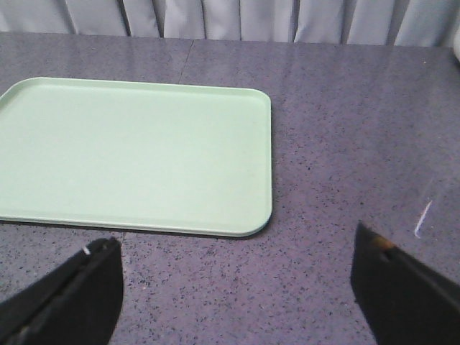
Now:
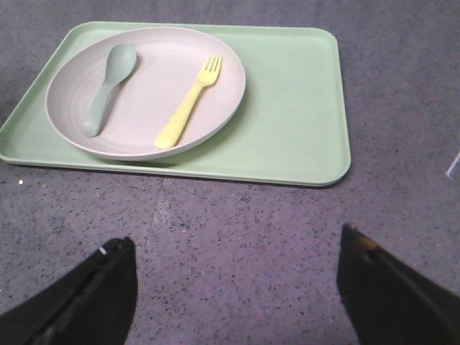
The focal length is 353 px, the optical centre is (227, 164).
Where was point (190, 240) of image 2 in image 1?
[150, 298]
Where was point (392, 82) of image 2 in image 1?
[355, 138]
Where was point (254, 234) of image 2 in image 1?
[219, 290]
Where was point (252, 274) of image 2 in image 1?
[216, 336]
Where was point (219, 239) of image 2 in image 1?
[182, 297]
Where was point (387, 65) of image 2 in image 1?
[350, 123]
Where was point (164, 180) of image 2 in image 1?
[126, 233]
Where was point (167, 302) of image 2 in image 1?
out of view
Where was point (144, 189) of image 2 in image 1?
hidden
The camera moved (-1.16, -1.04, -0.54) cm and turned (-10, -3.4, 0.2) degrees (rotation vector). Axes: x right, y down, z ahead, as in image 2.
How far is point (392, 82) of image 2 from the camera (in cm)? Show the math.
In image 1: (355, 138)
Lens distortion: small
With the camera's turn undone = (355, 138) rotated by (10, 3.4, -0.2) degrees = (383, 73)
Shift in x = 383 - 392 = -9 px, too small to triangulate
Depth ≈ 42.7 cm
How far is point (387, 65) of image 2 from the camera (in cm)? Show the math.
In image 1: (350, 123)
Lens distortion: small
With the camera's turn undone = (350, 123) rotated by (10, 3.4, -0.2) degrees = (379, 56)
Shift in y = 56 - 65 = -9 px, too small to triangulate
Depth ≈ 44.7 cm
